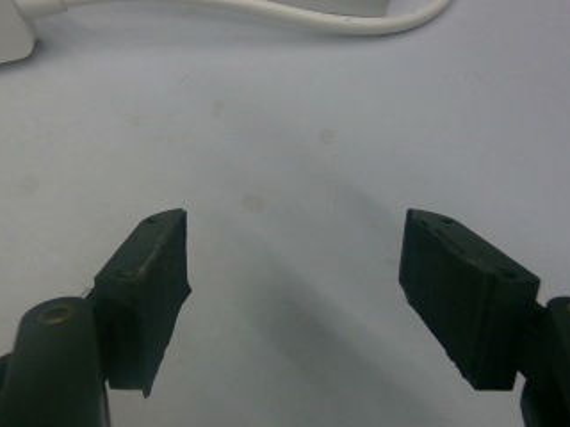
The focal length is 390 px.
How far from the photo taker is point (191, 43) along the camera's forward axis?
173mm

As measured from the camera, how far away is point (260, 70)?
0.172 meters

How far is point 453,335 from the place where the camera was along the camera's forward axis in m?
0.081

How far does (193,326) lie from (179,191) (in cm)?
5.2

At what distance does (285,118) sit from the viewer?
16.5 centimetres

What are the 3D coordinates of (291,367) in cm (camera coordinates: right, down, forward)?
(0.2, 5.3, 13.5)

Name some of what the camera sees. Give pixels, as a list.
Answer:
- cord (310, 20)

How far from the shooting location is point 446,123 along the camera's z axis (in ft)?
0.563

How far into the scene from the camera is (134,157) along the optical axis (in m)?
0.153

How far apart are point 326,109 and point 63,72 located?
11.6 centimetres

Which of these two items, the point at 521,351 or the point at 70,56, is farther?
the point at 70,56

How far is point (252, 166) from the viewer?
0.515ft

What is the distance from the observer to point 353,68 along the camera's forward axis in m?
0.176

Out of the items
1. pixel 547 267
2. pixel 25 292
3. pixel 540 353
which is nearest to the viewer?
pixel 540 353

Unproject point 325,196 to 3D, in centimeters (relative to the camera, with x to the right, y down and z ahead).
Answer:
(1.6, -0.7, 15.6)

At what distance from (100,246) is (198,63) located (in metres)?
0.090

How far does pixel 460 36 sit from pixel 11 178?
0.207 m

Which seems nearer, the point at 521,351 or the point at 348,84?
the point at 521,351
